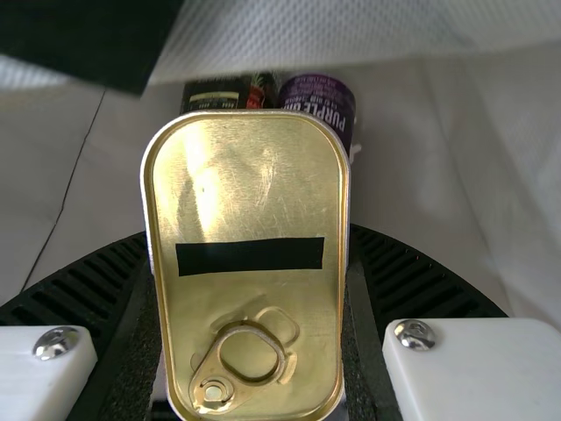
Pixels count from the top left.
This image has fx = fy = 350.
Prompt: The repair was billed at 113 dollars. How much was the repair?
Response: The repair was 113 dollars.

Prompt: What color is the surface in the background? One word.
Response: White

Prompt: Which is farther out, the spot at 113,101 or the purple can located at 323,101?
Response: The spot at 113,101 is more distant.

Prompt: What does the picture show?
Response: A gold-colored tin with a pull ring is in front of the camera, with a purple can and another dark item behind it.

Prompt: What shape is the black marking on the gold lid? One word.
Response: Rectangle

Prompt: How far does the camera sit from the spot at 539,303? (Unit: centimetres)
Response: 19.5 centimeters or so.

